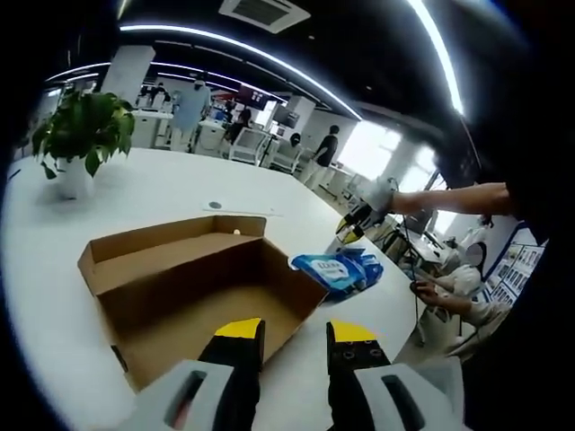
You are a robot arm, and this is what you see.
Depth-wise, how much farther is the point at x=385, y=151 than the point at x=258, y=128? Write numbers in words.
one thousand five hundred fifty-two millimetres
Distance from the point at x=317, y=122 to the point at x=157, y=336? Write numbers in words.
six thousand three hundred millimetres
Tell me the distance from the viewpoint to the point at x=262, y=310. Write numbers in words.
three hundred eight millimetres
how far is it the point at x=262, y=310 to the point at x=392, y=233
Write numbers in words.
one thousand four millimetres
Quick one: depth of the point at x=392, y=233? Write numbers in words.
one thousand sixty-one millimetres
